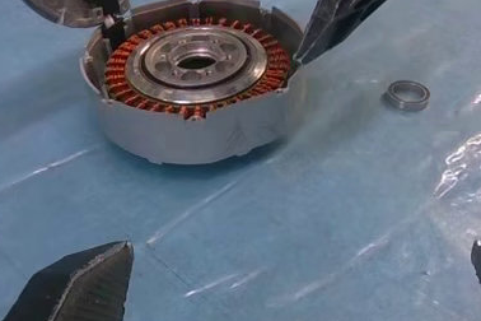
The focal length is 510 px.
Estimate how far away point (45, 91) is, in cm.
23.3
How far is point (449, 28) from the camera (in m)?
0.259
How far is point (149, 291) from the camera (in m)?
0.161
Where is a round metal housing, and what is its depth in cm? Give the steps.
Pixel: (209, 69)
Edges: (89, 85), (300, 75)
Apparent size = sqrt((300 - 89)^2 + (85 - 75)^2) = 211 px
True size ≈ 8.5 cm
Depth = focal length * true size / apparent size = 510 * 8.5 / 211 = 20.5 cm
